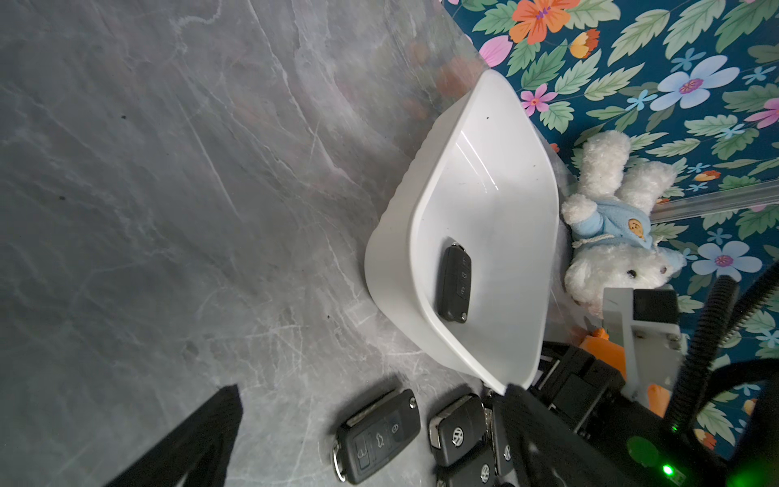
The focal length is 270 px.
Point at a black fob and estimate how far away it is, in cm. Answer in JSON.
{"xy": [458, 425], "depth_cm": 22.2}
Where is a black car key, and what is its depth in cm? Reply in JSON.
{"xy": [382, 428], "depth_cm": 17.8}
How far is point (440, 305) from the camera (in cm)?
23.7
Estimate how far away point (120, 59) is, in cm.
13.7
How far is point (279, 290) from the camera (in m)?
0.166
